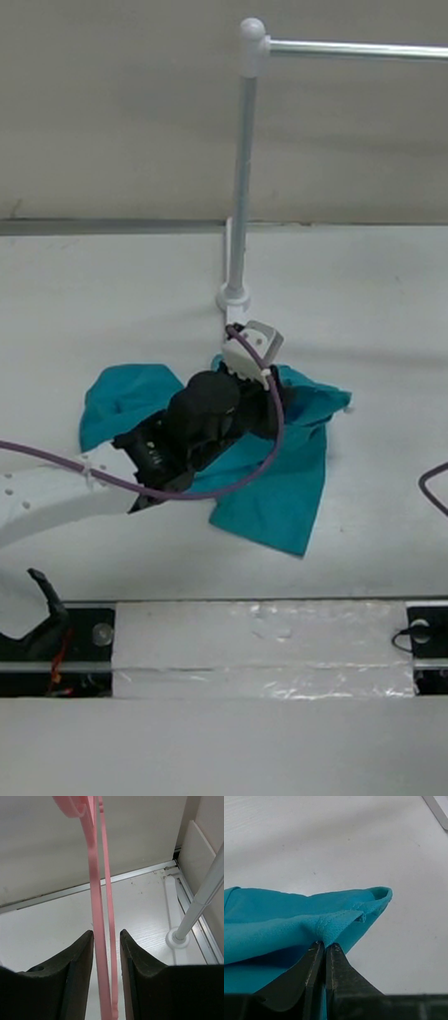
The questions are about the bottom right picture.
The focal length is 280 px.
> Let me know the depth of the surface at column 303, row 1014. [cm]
It's about 6.9 cm away.
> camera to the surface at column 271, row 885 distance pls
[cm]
The depth is 35.1 cm.
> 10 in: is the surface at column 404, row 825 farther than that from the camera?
Yes.
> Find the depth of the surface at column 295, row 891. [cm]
The surface at column 295, row 891 sits about 35.7 cm away.
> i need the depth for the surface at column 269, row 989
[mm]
83 mm, roughly.
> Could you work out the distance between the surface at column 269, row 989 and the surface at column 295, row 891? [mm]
Best guess: 280 mm.
